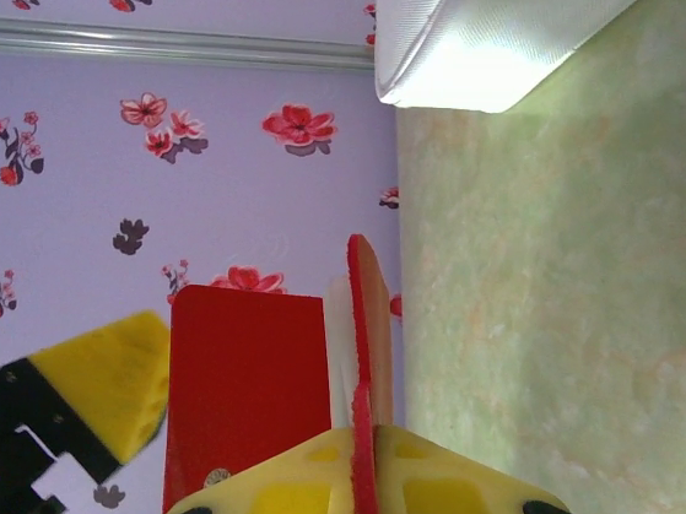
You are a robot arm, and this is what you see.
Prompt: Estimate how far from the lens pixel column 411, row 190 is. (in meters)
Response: 0.620

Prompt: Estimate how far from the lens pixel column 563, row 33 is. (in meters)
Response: 0.244

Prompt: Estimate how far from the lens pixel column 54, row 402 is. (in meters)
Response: 0.189

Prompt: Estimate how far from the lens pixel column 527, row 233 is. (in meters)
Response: 0.321

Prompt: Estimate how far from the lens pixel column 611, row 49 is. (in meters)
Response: 0.237

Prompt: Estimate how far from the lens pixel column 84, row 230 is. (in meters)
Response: 0.727

